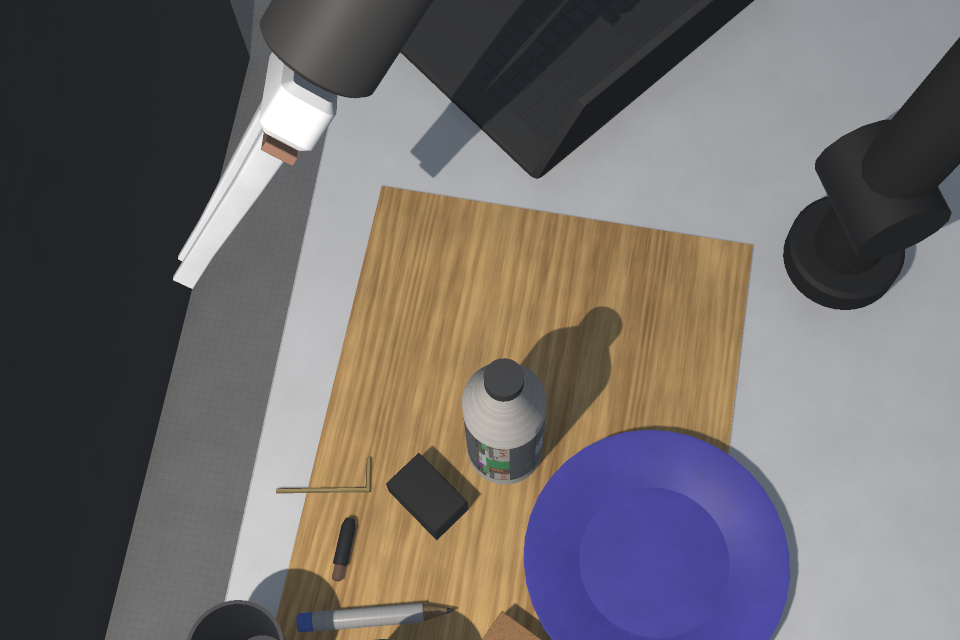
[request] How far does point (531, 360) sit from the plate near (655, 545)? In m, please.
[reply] Around 0.201 m
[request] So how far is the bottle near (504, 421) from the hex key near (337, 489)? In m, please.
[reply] Around 0.215 m
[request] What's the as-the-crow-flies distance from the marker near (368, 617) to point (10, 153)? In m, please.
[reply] Around 0.639 m
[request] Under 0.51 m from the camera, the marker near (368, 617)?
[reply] No
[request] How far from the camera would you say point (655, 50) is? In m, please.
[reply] Around 1.012 m
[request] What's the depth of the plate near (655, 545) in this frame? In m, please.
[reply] Around 1.047 m
